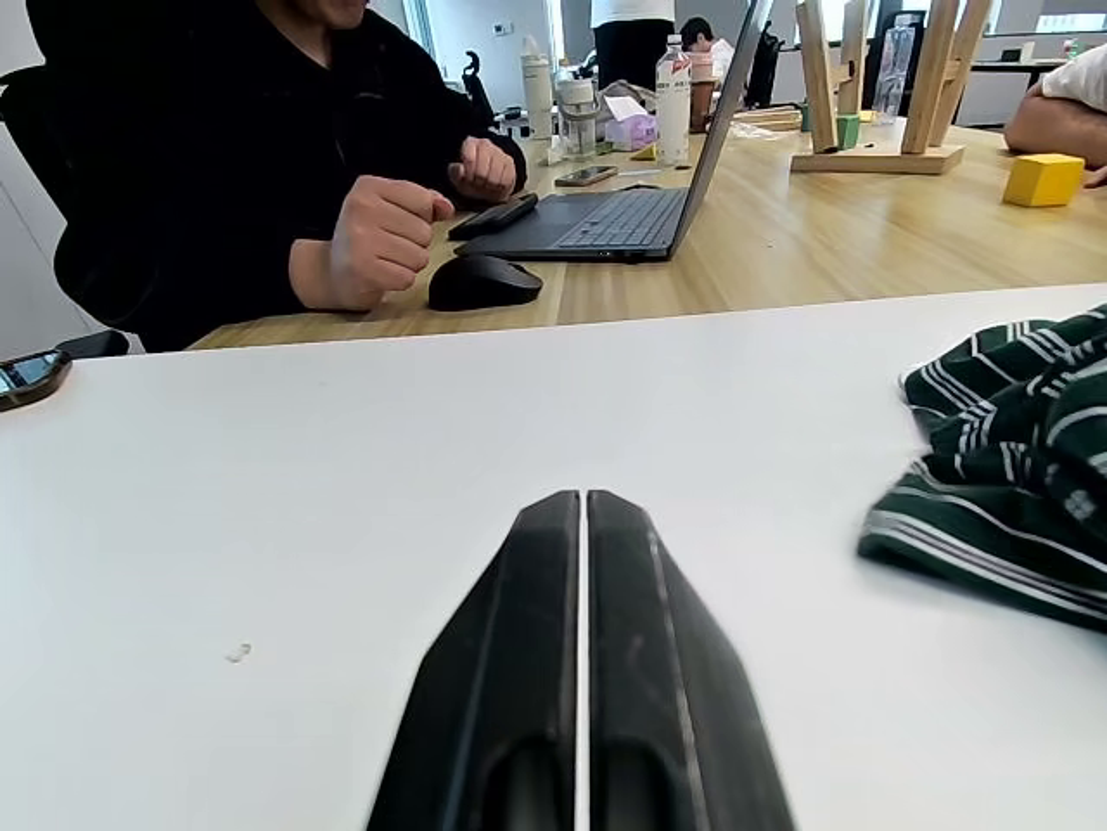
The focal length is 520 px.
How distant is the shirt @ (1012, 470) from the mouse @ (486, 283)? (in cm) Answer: ~35 cm
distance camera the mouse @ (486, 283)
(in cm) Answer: ~42 cm
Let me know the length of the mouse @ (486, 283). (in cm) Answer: ~9 cm
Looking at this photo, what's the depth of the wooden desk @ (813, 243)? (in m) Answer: ~0.47 m
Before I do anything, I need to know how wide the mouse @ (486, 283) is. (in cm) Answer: ~4 cm
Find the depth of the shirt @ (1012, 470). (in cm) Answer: ~18 cm
